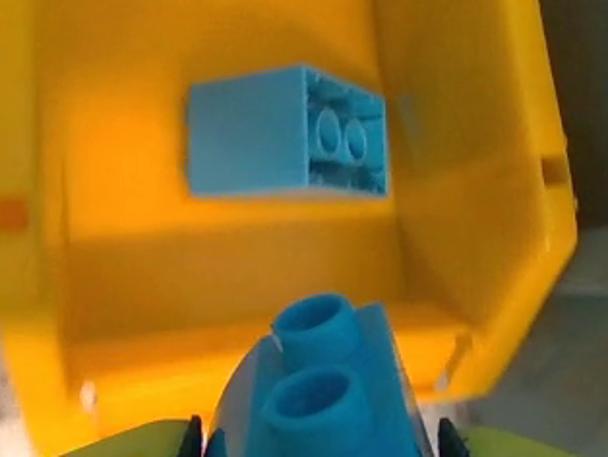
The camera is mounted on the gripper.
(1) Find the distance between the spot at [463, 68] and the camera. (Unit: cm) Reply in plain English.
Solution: The camera is 18.4cm from the spot at [463, 68].
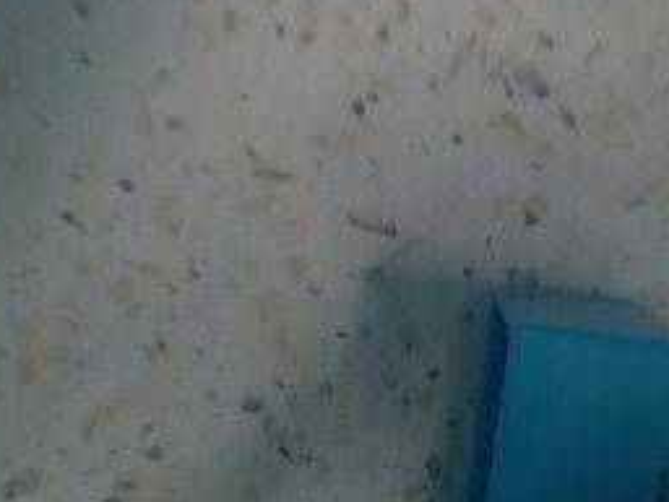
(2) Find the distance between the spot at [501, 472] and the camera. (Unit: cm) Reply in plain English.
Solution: The camera is 9.8cm from the spot at [501, 472].
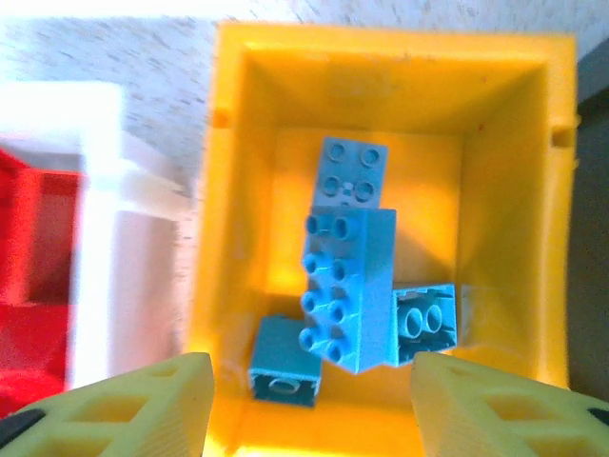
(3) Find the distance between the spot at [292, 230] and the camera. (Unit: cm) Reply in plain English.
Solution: The camera is 19.5cm from the spot at [292, 230].
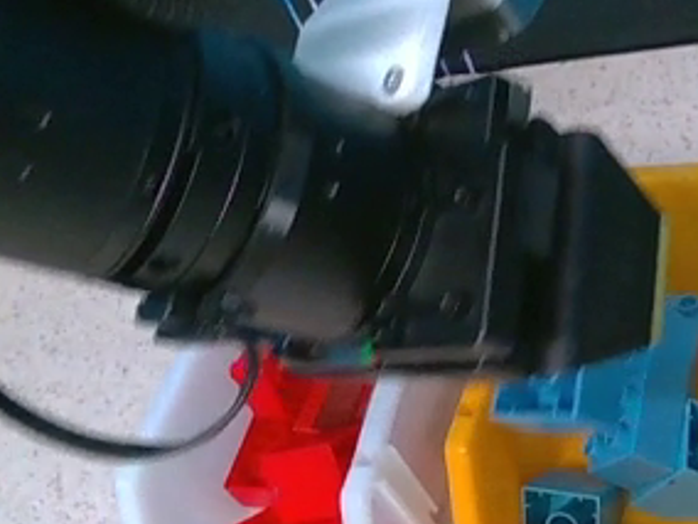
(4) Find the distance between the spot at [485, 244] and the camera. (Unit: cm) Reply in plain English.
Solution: The camera is 20.0cm from the spot at [485, 244].
